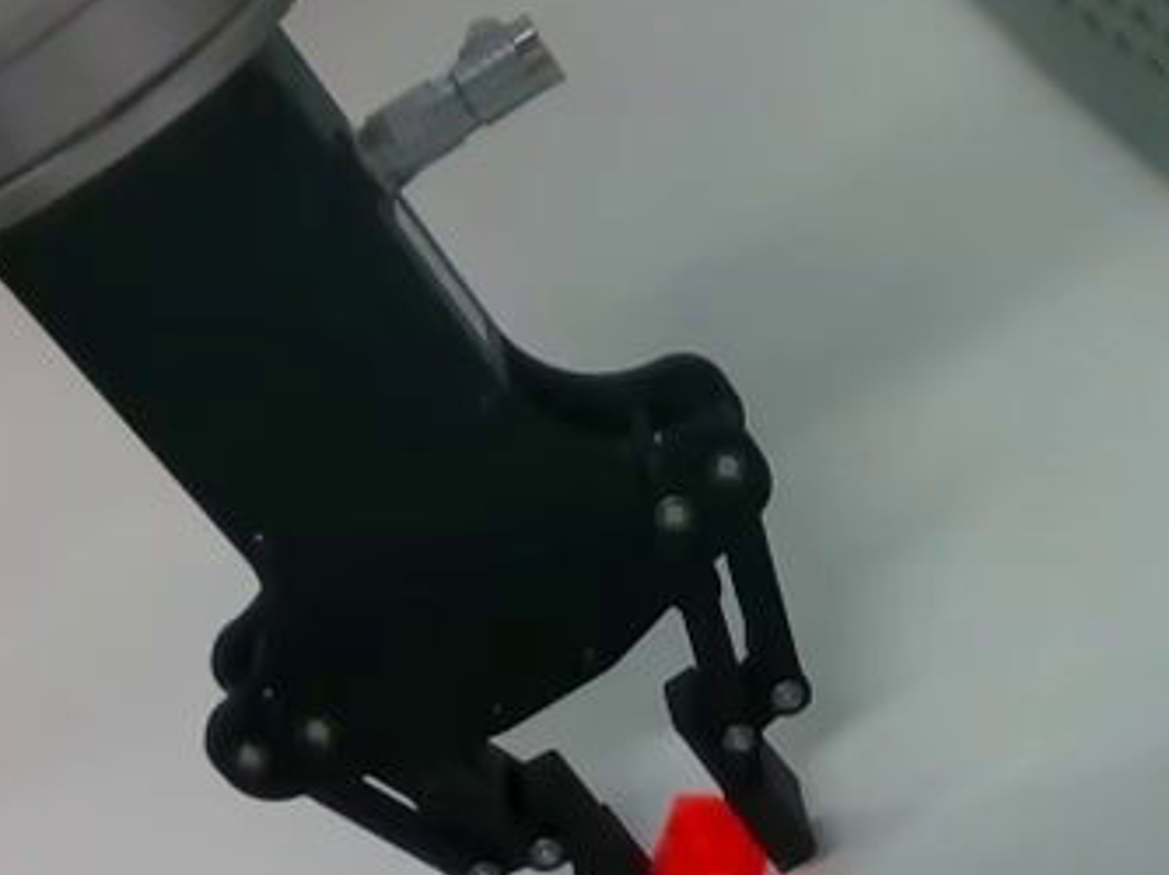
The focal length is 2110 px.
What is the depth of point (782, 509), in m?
0.40
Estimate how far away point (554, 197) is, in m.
0.48
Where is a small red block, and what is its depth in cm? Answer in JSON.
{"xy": [708, 862], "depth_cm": 34.1}
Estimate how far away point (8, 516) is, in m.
0.48
